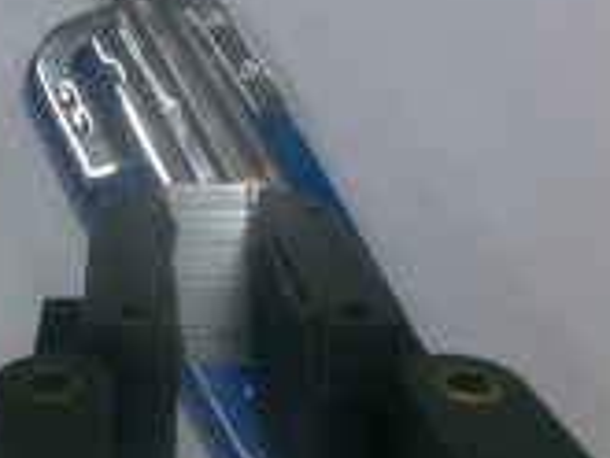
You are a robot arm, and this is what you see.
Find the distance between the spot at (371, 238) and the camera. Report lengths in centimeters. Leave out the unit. 20.1
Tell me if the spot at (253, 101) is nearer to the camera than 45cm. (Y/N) Y
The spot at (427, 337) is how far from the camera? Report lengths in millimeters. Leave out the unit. 192
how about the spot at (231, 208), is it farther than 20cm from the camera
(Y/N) N
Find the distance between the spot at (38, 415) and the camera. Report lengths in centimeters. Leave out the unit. 6.2
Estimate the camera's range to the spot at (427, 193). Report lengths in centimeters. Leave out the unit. 20.9
